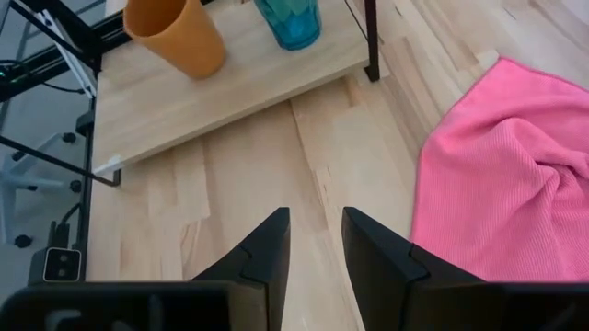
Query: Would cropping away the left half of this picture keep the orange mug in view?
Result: no
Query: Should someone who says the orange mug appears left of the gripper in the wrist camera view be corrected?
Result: no
